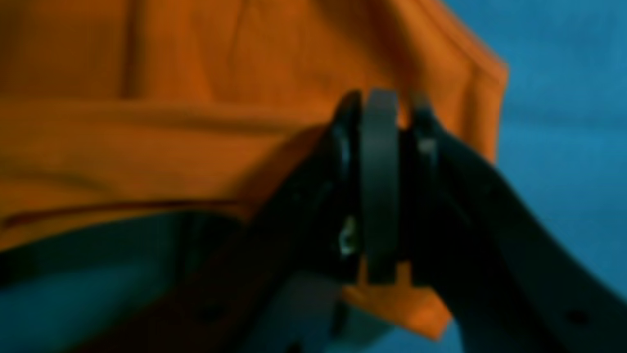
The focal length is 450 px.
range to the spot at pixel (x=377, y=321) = 18 centimetres.
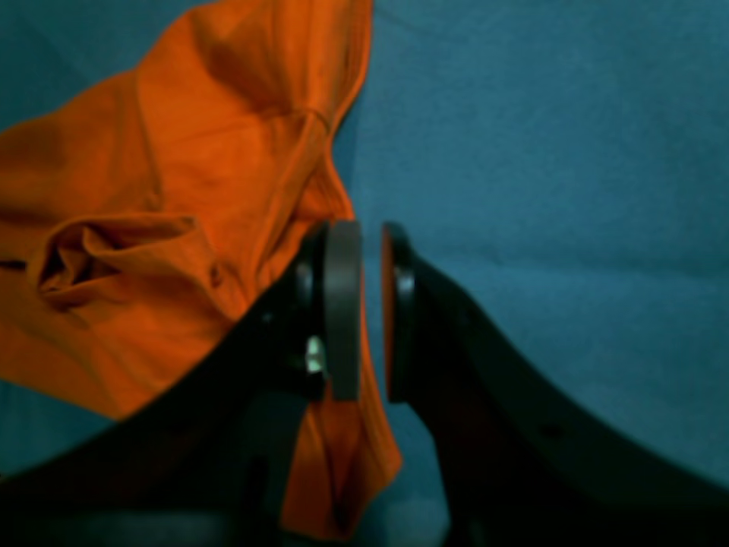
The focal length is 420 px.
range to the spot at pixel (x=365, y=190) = 17 centimetres.
